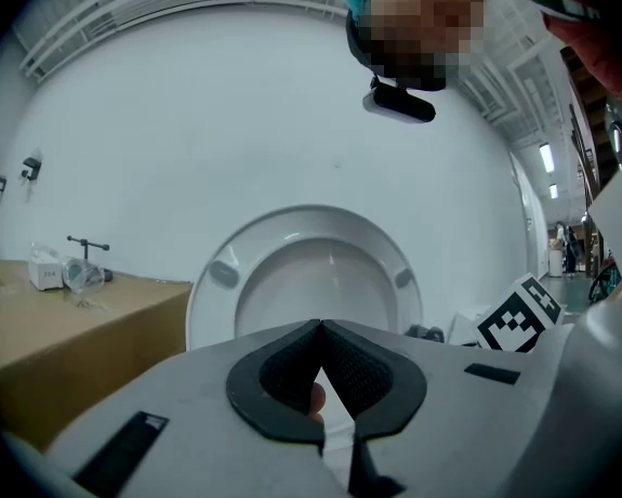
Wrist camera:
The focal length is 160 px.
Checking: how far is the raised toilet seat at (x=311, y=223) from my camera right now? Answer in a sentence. The camera sees the raised toilet seat at (x=311, y=223) at a depth of 23.0 cm.
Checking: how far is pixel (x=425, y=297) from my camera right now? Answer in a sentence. The camera sees pixel (x=425, y=297) at a depth of 54.2 cm.
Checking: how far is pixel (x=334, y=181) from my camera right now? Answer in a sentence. The camera sees pixel (x=334, y=181) at a depth of 48.3 cm.
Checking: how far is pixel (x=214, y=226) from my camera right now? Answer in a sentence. The camera sees pixel (x=214, y=226) at a depth of 39.0 cm.
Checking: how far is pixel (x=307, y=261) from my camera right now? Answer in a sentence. The camera sees pixel (x=307, y=261) at a depth of 22.7 cm.
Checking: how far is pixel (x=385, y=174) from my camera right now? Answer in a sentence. The camera sees pixel (x=385, y=174) at a depth of 53.5 cm.
